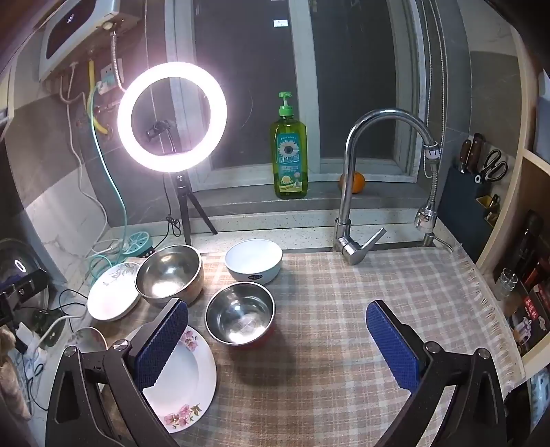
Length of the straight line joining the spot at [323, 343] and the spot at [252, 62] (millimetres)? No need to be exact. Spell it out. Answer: seven hundred millimetres
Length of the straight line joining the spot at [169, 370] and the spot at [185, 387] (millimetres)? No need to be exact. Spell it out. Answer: forty-two millimetres
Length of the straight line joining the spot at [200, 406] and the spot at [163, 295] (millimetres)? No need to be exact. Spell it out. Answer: two hundred thirty-eight millimetres
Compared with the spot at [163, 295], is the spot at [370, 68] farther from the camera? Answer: yep
